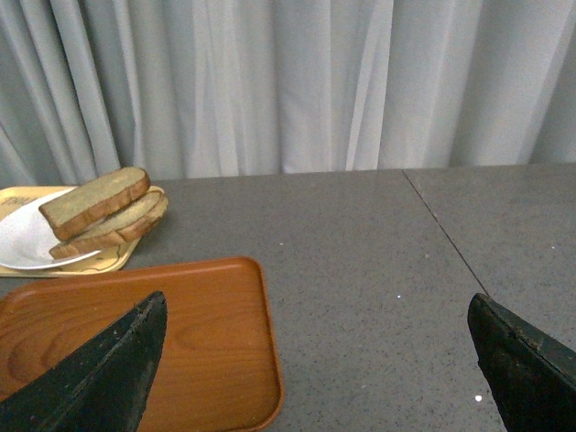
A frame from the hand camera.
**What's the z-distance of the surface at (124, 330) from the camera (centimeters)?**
The camera is 8 cm from the surface at (124, 330).

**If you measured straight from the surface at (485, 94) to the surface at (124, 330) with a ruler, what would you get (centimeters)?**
Around 74 cm, point to point.

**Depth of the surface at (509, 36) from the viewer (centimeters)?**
Approximately 59 cm.

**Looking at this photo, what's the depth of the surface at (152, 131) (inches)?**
It's 26 in away.

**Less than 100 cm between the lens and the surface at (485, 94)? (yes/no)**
Yes.

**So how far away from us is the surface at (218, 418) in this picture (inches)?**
That's 12 in.

